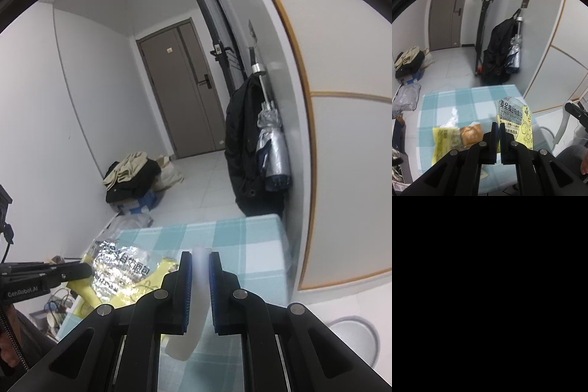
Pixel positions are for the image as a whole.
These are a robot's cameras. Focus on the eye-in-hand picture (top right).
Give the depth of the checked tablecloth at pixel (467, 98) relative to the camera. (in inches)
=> 14.2 in
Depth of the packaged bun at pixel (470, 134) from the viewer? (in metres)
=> 0.244 m
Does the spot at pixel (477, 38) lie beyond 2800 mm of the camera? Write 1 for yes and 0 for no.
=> 0
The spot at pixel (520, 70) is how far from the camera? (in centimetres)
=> 48.4 cm
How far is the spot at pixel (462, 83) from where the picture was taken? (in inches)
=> 42.6 in
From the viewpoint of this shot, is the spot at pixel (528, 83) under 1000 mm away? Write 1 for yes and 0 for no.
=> 1
